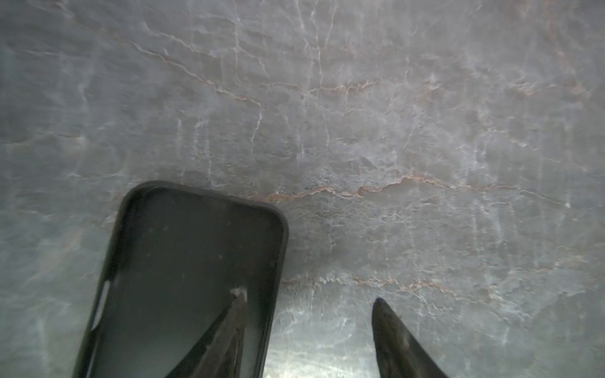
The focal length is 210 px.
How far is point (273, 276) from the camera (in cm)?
10.6
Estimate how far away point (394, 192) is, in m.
0.131
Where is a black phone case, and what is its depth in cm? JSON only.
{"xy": [183, 278], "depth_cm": 9.9}
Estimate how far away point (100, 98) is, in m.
0.098
